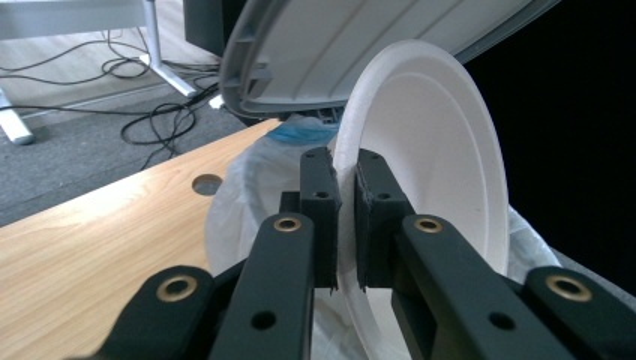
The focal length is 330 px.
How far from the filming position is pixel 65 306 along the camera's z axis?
0.348 m

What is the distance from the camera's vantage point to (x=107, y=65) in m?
1.805

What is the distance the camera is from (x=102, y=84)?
5.490 ft

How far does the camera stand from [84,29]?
153.2 cm

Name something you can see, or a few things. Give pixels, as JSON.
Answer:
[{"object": "white round plate", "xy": [441, 143]}]

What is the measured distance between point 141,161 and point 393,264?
1.474 m

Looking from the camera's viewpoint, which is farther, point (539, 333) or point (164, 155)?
point (164, 155)

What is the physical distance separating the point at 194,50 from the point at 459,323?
2.422 m

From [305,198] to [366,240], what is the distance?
2.0 centimetres

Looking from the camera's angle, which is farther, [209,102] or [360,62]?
[209,102]

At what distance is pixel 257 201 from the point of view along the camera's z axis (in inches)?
7.70

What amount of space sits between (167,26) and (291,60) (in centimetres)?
260.9

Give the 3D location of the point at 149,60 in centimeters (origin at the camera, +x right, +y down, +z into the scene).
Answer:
(-99.1, -70.2, 189.9)

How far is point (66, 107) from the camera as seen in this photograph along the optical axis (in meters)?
1.488

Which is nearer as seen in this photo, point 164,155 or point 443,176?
point 443,176

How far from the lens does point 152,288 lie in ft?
0.197

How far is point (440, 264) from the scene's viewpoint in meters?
0.065

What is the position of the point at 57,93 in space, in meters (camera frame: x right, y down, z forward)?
(-1.247, -0.415, 1.546)
